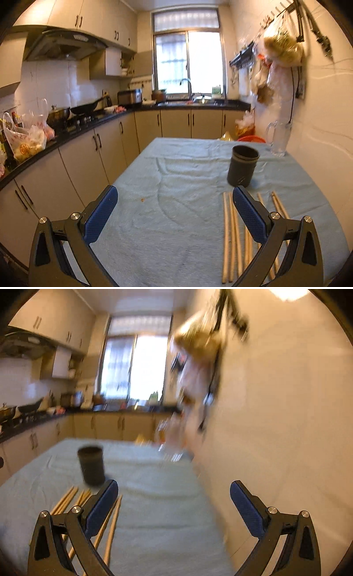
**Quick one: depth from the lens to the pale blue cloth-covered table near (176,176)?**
41.1 cm

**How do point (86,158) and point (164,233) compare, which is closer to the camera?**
point (164,233)

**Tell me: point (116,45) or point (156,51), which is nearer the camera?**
point (116,45)

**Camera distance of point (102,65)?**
124.9 cm

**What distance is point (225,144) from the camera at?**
63.0 cm

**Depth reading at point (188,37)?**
165.4 cm

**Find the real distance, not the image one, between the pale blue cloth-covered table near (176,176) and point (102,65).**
163.4 cm

